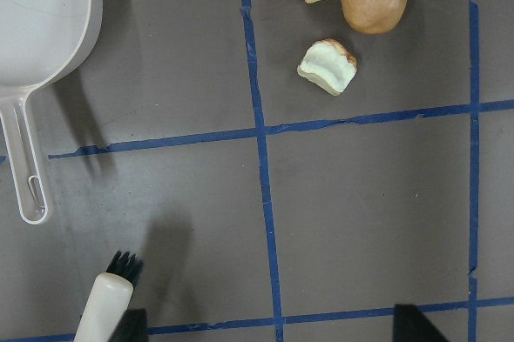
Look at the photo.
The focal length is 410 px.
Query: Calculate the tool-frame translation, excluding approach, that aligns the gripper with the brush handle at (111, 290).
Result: Left 13.7 cm, down 8.8 cm.
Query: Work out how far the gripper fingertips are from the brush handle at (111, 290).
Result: 28.5 cm.
